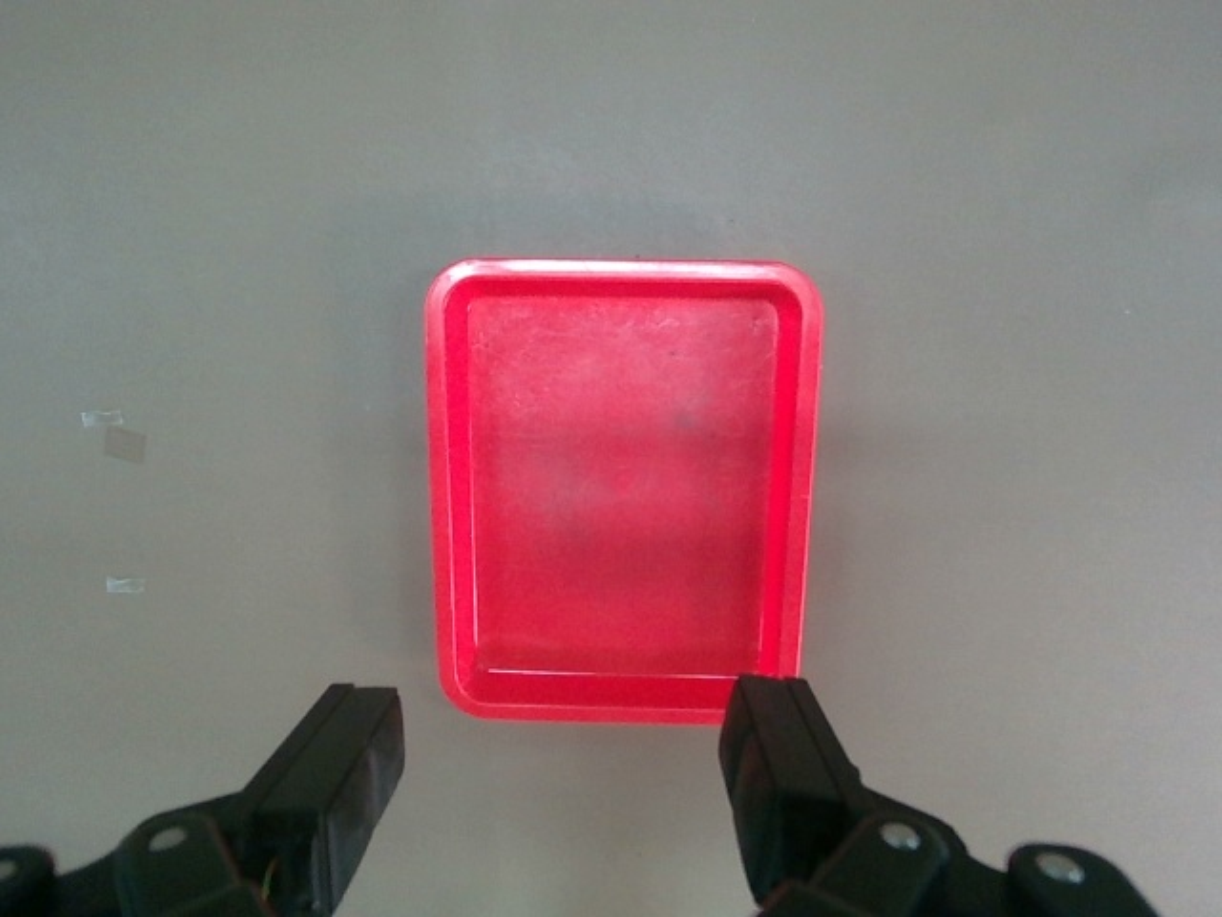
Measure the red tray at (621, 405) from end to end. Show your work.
Real size ≈ 33.0 cm
Endpoints: (619, 721), (623, 262)
Size in pixels = √((623 − 619)² + (721 − 262)²) = 459 px
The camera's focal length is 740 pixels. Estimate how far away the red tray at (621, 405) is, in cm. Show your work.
Depth = focal length × real size ÷ size in pixels = 740 × 33.0 ÷ 459 = 53.2 cm
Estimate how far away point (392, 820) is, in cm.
60.6
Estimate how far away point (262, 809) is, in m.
0.131
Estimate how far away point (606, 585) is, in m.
0.557
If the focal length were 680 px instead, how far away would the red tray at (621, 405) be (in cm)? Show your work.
Depth = focal length × real size ÷ size in pixels = 680 × 33.0 ÷ 459 = 48.9 cm
